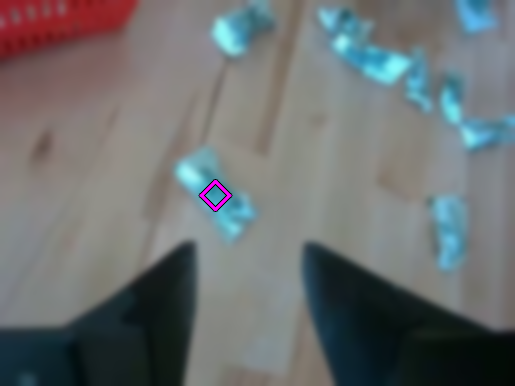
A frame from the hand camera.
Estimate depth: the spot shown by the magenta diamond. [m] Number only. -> 0.202
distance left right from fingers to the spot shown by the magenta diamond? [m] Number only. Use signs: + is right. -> -0.013
